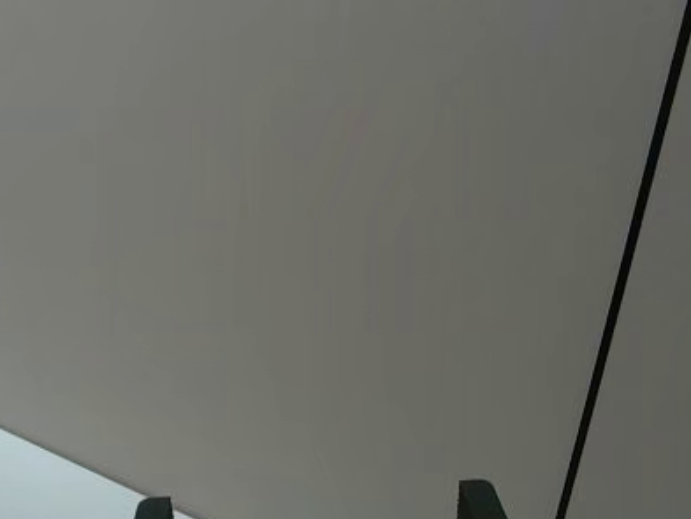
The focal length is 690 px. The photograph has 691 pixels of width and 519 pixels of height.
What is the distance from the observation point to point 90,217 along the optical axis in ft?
1.461

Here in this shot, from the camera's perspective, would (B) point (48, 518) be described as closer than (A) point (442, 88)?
No

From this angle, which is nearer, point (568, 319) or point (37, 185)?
point (568, 319)

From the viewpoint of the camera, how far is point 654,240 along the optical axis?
0.301 m

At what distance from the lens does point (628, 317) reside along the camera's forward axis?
31.2cm

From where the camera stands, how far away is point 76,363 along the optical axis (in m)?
0.481

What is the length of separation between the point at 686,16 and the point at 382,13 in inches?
5.03

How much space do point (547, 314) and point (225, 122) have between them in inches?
7.78

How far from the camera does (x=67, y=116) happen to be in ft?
1.434

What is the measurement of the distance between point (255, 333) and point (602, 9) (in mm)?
240

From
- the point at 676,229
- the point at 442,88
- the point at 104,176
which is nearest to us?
the point at 676,229

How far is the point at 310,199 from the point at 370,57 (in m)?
0.078

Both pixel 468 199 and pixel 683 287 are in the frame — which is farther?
pixel 468 199

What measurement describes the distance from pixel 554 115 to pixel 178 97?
20.6cm

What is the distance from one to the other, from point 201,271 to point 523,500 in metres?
0.221

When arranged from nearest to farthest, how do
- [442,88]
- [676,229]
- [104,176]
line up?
[676,229]
[442,88]
[104,176]

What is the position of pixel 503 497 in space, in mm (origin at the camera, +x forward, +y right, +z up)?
(355, 81, -123)

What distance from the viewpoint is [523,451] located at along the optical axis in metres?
0.345

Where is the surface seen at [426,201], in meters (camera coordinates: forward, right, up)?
(0.342, 0.039, 0.028)

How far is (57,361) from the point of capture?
490mm

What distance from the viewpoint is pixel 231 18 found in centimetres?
36.9

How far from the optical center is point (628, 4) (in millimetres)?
289

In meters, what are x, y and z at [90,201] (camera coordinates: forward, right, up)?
(0.443, -0.166, 0.037)
